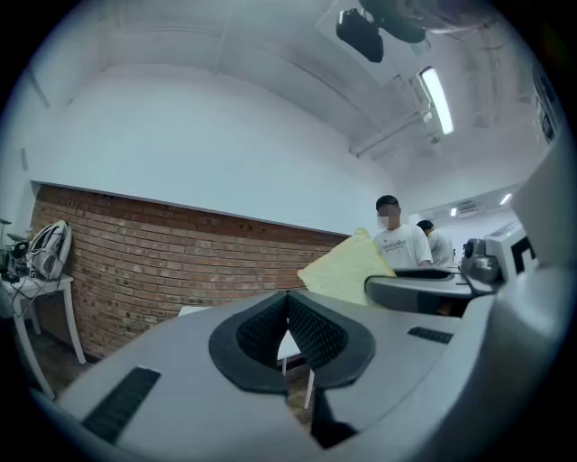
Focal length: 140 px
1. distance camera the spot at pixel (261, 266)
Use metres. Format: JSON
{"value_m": 1.038}
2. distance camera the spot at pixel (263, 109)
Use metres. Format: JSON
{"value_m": 1.135}
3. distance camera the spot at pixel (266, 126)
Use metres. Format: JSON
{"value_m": 1.116}
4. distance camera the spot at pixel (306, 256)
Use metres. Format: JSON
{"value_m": 1.268}
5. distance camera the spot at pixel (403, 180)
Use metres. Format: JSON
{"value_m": 2.744}
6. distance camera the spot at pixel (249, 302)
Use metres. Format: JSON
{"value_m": 0.087}
